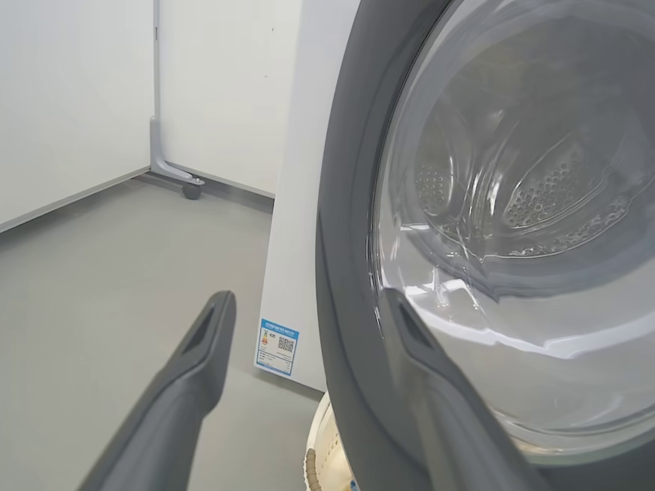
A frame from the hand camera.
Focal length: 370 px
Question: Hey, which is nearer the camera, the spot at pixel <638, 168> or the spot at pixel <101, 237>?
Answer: The spot at pixel <638, 168>.

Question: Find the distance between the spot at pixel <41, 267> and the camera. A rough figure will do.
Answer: 0.71 m.

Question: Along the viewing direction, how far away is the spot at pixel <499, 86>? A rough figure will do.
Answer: 0.36 m.

